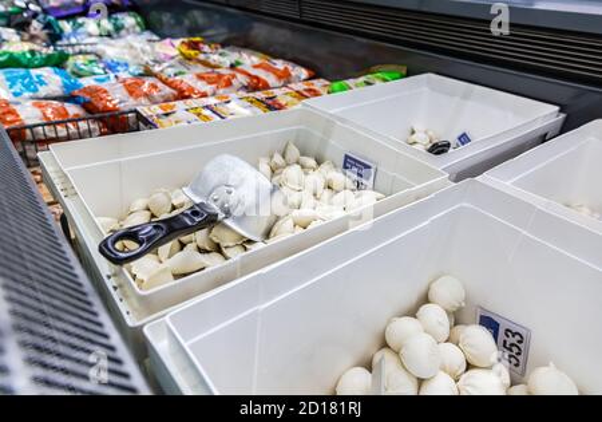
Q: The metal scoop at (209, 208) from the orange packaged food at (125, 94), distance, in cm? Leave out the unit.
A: 60.7
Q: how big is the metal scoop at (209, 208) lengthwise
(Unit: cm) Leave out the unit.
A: 24.7
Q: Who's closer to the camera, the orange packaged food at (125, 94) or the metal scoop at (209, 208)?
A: metal scoop
